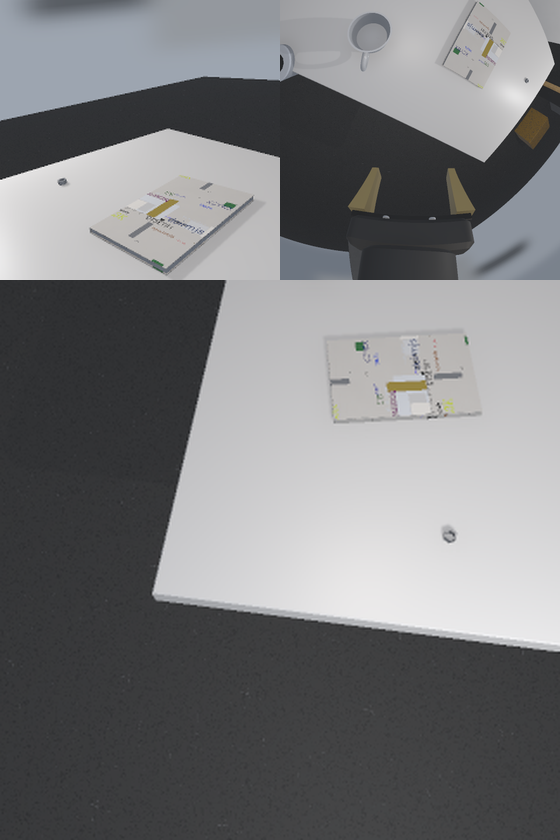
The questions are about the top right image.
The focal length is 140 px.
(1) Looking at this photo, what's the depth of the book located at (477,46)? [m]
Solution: approx. 0.293 m
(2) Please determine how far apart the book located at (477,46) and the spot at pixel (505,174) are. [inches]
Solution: approx. 101.1 in
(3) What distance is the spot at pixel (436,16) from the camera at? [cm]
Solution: approx. 23.8 cm
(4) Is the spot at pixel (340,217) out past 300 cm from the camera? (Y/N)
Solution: N
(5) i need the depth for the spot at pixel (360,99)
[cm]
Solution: approx. 31.0 cm
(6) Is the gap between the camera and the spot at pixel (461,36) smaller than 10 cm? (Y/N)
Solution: N
